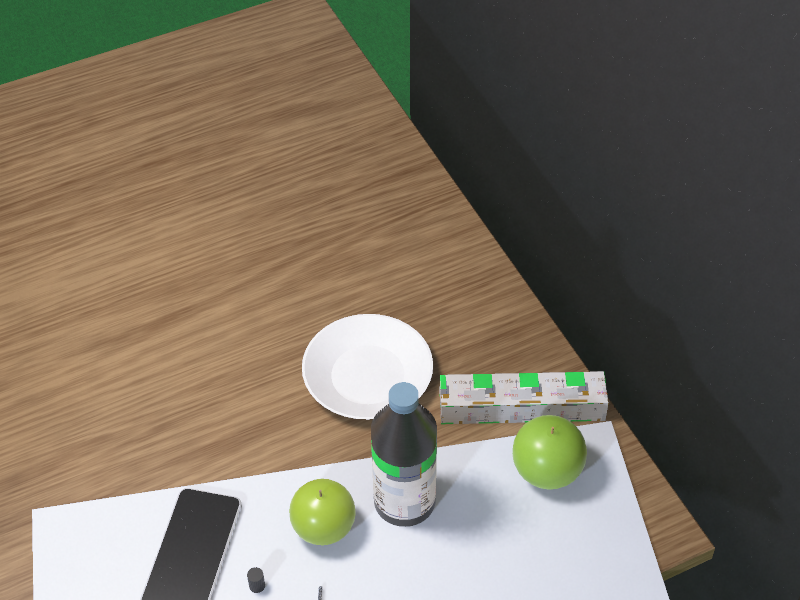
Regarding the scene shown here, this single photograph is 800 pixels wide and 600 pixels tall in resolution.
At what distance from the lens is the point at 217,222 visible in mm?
1841

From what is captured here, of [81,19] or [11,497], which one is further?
[81,19]

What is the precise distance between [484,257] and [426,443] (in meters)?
0.411

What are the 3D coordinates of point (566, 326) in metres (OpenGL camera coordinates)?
(0.249, -0.040, -2.140)

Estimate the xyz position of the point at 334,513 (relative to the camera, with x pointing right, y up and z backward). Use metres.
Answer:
(-0.068, -0.223, -1.495)

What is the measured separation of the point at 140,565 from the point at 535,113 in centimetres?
84.1

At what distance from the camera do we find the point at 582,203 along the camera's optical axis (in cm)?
193.3

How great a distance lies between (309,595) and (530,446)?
283 mm

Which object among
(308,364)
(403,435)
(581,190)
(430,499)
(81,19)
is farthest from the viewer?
(81,19)

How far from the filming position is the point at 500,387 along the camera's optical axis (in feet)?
5.333

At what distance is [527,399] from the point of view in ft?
5.298

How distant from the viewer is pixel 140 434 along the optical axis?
5.361ft

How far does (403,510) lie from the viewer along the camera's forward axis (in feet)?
5.005

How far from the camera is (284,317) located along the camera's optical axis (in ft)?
5.711

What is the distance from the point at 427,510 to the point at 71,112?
808 millimetres

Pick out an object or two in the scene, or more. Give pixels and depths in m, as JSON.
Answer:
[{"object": "box", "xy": [522, 397], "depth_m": 1.617}, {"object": "bottle", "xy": [404, 458], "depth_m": 1.447}]

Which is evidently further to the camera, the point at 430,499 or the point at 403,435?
the point at 430,499

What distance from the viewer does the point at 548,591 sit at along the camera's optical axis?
4.925 feet
